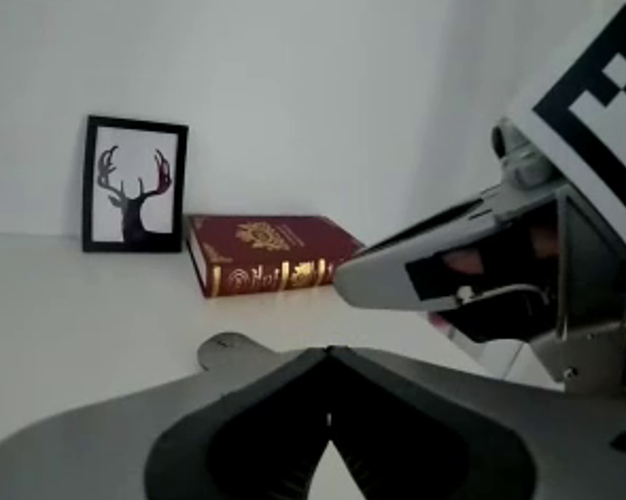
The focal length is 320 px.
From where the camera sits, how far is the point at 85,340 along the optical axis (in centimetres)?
29.4

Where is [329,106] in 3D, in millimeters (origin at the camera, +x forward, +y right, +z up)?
(546, 31, 262)

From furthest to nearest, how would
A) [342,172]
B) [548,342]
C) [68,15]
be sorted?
[342,172] → [68,15] → [548,342]

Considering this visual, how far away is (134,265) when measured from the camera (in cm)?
43.7

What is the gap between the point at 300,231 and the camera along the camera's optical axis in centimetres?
54.8

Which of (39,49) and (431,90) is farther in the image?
(431,90)

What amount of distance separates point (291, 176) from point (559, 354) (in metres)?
0.51

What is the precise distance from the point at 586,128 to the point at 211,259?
1.288ft

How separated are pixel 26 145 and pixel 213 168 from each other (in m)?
0.30

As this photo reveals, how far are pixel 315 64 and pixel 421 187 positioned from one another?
0.40 metres

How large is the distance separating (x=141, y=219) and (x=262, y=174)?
21.7cm

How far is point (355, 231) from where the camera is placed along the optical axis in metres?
0.70

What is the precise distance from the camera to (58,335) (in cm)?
28.6

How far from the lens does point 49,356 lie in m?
0.26

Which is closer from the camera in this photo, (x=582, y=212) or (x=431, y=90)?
(x=582, y=212)

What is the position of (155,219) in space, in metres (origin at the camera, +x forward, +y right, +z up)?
(0.469, -0.244, 0.042)

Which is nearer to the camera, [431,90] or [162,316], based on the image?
[162,316]

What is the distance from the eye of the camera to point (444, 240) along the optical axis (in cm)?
12.5

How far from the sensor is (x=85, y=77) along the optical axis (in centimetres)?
35.8

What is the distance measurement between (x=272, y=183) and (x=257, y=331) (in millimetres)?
288

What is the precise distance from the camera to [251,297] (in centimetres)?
43.4

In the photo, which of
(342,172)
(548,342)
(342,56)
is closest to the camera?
(548,342)

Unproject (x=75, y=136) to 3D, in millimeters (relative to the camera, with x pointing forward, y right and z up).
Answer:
(391, -355, 154)
